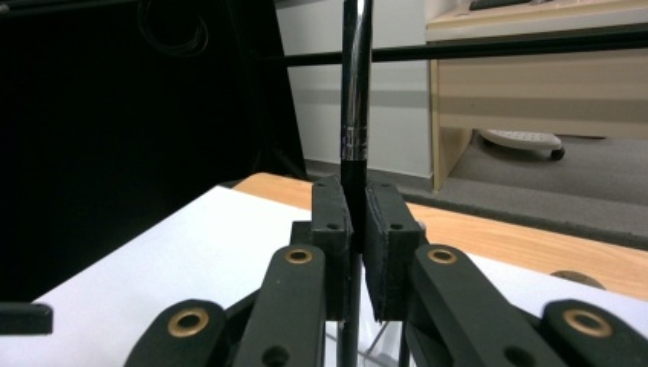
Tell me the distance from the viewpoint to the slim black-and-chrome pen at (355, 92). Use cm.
9.2 centimetres, roughly.
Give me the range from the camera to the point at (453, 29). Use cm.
The camera is 116.8 centimetres from the point at (453, 29).
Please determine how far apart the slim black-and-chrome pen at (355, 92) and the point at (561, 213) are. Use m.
Approximately 1.495 metres.
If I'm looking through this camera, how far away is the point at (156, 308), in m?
It's roughly 0.379 metres from the lens.
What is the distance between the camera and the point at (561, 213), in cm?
I'd estimate 126.8 centimetres.
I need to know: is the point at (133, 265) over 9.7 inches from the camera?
Yes
